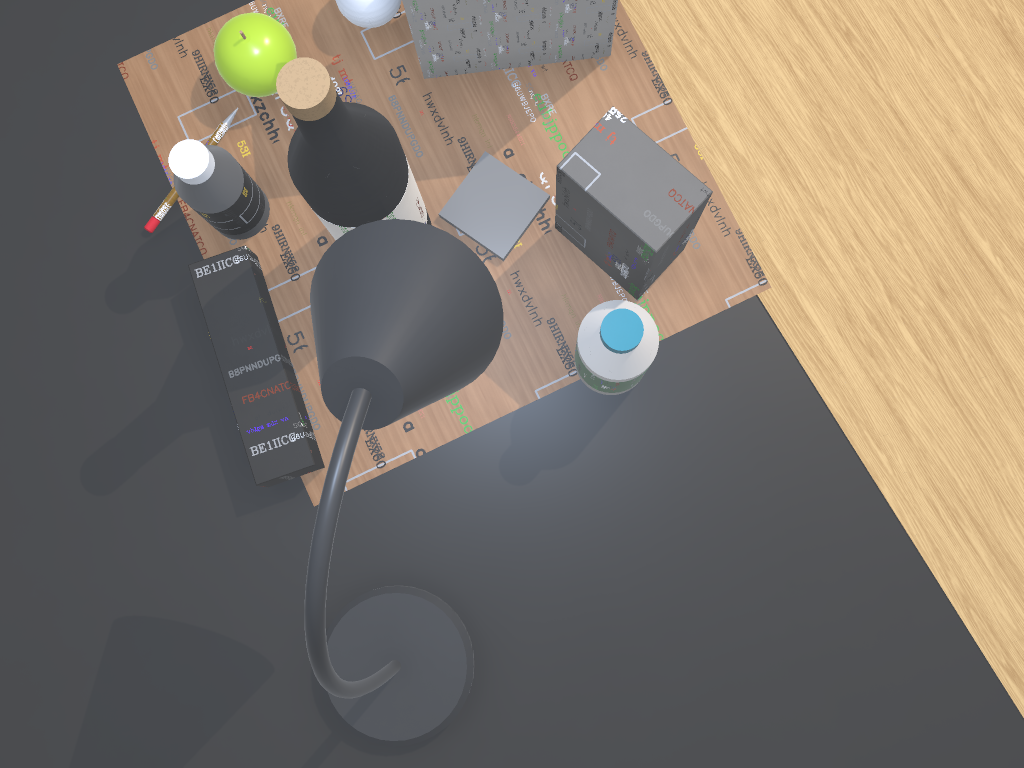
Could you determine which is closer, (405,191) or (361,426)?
(361,426)

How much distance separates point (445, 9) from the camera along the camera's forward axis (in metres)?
0.77

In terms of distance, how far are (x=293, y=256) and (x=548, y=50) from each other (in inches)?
10.80

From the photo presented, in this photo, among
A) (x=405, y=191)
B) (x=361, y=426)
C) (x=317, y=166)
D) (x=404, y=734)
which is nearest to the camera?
(x=361, y=426)

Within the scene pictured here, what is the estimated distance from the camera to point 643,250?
71.4cm

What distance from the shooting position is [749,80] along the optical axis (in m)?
1.66

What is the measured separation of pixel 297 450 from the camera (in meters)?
0.80

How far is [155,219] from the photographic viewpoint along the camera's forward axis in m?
0.86

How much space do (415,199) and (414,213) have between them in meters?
0.01

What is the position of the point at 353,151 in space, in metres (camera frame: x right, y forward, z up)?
(-0.098, 0.632, 0.144)

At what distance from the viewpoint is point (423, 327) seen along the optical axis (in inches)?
19.51

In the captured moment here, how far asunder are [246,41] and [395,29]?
13.3 cm

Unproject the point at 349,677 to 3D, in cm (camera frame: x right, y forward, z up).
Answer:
(-12.7, 79.7, -22.9)

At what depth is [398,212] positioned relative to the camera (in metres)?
0.72

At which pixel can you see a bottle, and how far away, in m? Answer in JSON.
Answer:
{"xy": [344, 154], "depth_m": 0.629}

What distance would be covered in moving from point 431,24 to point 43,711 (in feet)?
2.05

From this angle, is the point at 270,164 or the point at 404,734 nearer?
the point at 404,734

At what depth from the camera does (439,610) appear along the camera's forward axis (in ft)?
2.63
